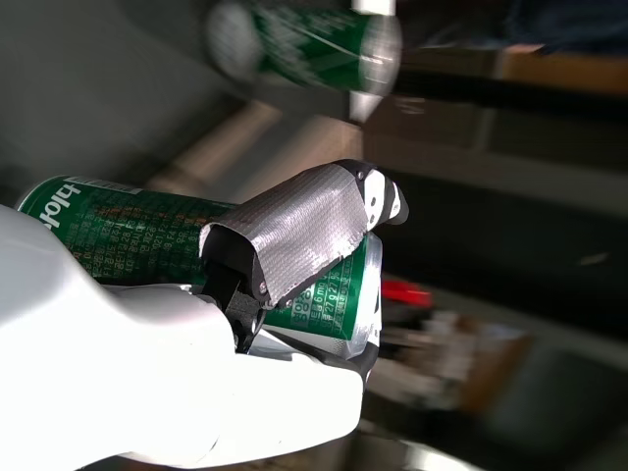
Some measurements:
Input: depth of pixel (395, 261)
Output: 117.2 inches.
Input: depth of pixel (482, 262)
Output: 105.4 inches.
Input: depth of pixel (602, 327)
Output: 103.7 inches.
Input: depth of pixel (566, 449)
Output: 156.9 inches.
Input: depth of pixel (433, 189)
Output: 94.8 inches.
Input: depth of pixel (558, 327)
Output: 107.4 inches.
